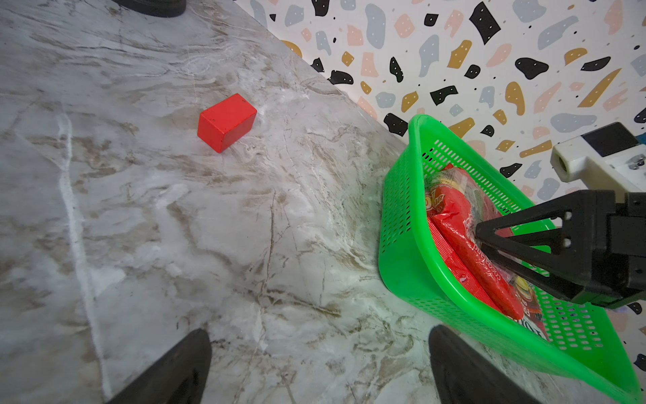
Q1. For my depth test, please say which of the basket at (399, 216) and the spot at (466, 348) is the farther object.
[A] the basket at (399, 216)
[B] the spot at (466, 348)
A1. A

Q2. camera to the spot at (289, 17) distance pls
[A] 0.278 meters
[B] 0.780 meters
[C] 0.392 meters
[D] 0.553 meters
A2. C

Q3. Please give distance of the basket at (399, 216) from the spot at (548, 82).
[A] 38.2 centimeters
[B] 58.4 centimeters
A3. A

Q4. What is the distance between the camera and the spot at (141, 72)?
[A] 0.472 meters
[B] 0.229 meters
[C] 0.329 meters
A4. B

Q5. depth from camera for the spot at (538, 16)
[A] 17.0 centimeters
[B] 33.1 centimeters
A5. B

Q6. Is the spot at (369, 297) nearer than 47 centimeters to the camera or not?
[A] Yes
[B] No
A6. A

